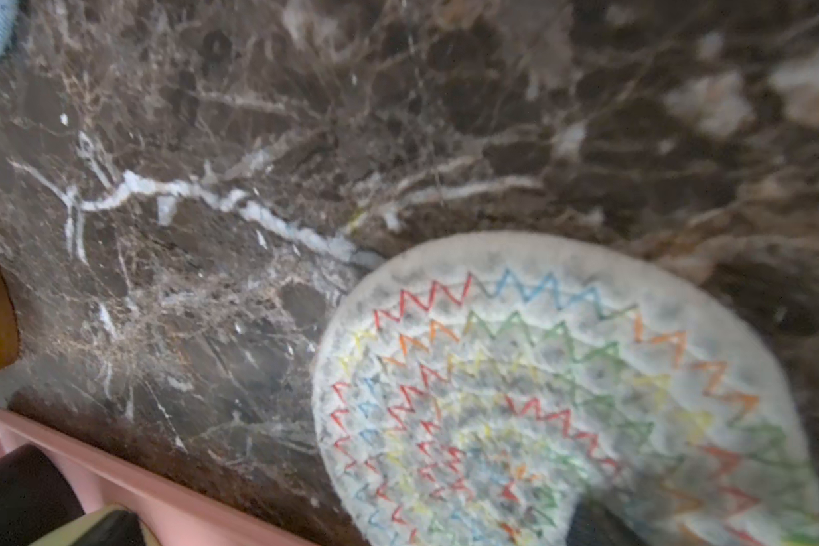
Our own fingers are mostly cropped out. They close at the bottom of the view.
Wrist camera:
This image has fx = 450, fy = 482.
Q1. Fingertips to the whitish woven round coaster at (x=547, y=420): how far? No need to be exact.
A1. 5 cm.

